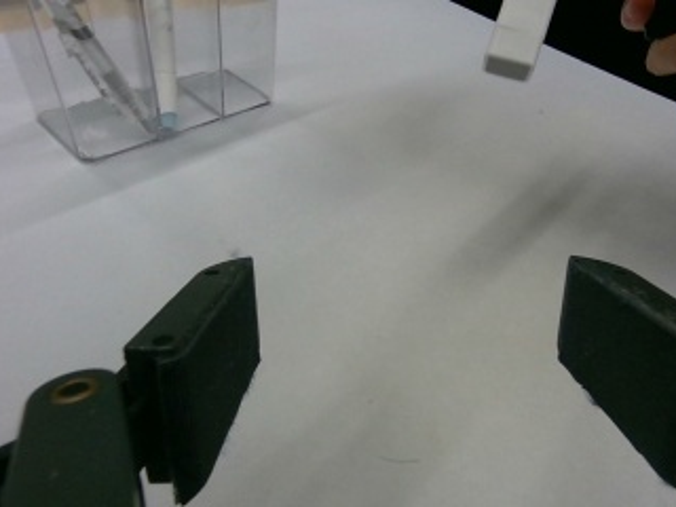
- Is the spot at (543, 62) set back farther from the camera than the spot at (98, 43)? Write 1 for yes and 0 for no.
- 1
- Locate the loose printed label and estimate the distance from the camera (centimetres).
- I don't see the loose printed label anywhere in the frame.
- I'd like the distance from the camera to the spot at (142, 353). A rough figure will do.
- The distance from the camera to the spot at (142, 353) comes out to 7 centimetres.
